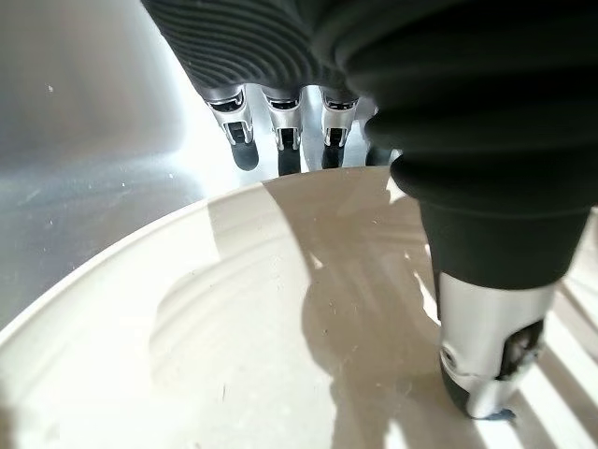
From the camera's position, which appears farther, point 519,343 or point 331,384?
point 331,384

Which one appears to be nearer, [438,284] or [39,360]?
[438,284]

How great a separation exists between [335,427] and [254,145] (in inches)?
4.99

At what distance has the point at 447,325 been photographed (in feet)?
0.246

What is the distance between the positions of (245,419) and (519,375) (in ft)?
0.276

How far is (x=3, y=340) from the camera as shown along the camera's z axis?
0.092 metres

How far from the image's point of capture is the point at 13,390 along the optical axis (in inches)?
3.63

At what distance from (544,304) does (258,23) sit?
3.38 inches

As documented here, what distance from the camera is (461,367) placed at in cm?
7.9

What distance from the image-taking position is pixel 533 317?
62 millimetres

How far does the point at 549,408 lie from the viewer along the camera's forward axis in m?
0.095

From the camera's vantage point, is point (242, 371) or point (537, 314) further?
point (242, 371)

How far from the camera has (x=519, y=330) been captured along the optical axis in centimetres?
6.5

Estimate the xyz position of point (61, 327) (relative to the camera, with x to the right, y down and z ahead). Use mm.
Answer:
(-86, 31, 103)

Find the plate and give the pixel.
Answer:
(233, 346)

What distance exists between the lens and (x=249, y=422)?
100 mm

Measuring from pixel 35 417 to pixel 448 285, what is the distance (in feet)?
0.434

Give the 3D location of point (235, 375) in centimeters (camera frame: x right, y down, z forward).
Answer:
(-2.6, 5.0, 10.9)
